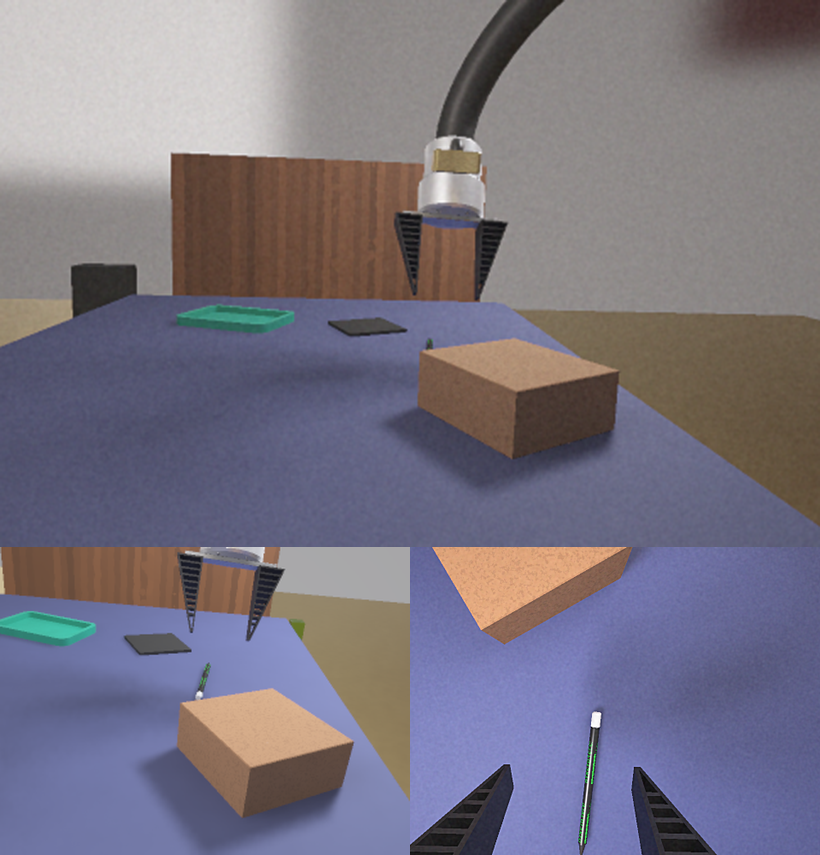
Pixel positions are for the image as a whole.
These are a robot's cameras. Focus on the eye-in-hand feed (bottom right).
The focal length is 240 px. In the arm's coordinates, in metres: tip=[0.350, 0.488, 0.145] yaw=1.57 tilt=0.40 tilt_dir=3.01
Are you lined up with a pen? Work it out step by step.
Pen: pixel (588, 781)
Going straight down, the gripper lands at: (573, 745)
Offset right in the image: about 0.013 m
Offset up in the image: about -0.029 m
Image right, in the arm's axes = (cos(yaw), sin(yaw)) = (cos(1.57), sin(1.57)) = (0.001, 1.000)
Image up, in the arm's axes = (-sin(yaw), cos(yaw)) = (-1.000, 0.001)
Move = offset right * image right + offset up * image up = 0.013 * (0.001, 1.000) + (-0.029) * (-1.000, 0.001) = (0.029, 0.013) m
Goal = tip + move = (0.350, 0.488) + (0.029, 0.013) = (0.379, 0.501) m
Distance to move = sqrt(0.029^2 + 0.013^2) = 0.032 m
Lined up (within 0.02 m)? 0.032 >= 0.02, so no
